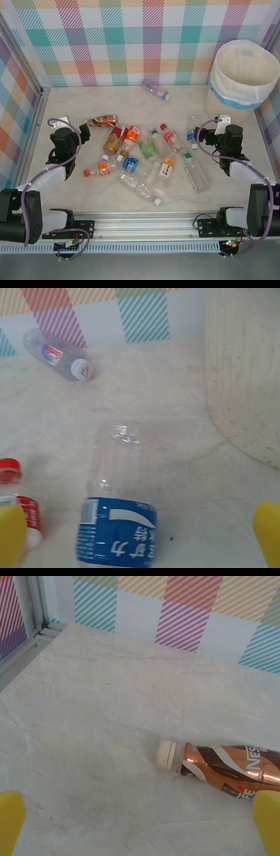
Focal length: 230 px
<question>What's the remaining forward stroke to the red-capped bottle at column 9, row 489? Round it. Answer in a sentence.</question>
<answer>Projected onto the approach axis, the distance from the fingertips to the red-capped bottle at column 9, row 489 comes to 13 cm.</answer>
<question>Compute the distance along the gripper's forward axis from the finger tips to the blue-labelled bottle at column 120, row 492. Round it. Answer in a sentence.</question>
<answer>The approach depth from the fingertips to the blue-labelled bottle at column 120, row 492 is about 8 cm.</answer>
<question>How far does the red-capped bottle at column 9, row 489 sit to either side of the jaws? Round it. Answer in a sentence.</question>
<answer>The lateral move that lines the hand up with the red-capped bottle at column 9, row 489 is 14 cm to the left.</answer>
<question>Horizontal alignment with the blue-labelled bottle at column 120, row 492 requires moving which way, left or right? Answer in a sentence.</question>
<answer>To reach the blue-labelled bottle at column 120, row 492, the hand has to go left.</answer>
